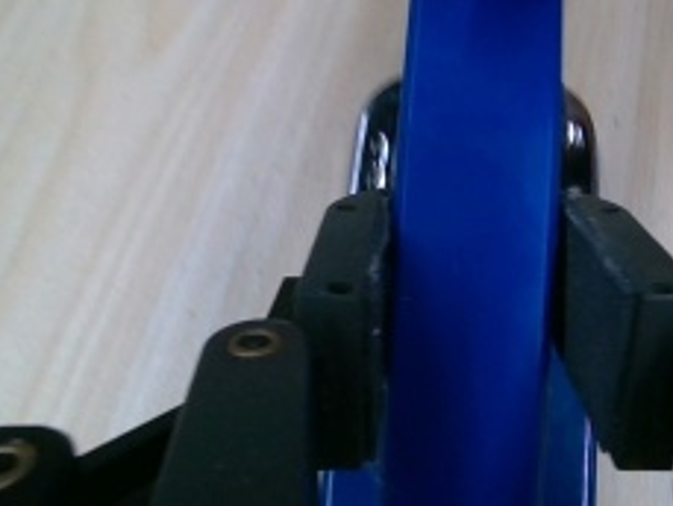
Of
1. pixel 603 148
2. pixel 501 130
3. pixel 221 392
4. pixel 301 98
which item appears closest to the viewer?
pixel 221 392

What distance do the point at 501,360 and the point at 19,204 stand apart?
0.462 feet

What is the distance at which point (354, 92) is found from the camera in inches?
6.75

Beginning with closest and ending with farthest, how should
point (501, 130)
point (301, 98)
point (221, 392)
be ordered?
point (221, 392) → point (501, 130) → point (301, 98)

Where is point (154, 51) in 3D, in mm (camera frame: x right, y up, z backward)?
(-51, 57, -189)

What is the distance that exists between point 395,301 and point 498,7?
1.72 inches

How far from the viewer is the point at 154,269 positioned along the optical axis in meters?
0.161

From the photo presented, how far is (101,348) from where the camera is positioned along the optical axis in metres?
0.156

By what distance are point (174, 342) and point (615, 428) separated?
106 millimetres

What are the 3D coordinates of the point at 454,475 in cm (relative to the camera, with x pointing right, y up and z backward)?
(1.5, -2.9, -8.2)

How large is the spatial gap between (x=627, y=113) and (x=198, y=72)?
11.6 centimetres

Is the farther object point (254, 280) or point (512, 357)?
point (254, 280)

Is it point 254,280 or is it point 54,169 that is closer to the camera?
point 254,280

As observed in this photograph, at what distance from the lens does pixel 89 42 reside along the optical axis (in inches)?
7.66

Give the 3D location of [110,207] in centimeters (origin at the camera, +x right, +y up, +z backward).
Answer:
(-5.6, 1.2, -17.1)

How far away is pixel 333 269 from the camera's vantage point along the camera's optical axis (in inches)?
3.07

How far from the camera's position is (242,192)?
16.5 cm

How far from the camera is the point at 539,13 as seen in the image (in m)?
0.086

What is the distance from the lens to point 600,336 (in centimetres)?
7.5

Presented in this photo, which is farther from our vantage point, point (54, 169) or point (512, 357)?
point (54, 169)

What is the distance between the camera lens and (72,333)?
159 millimetres
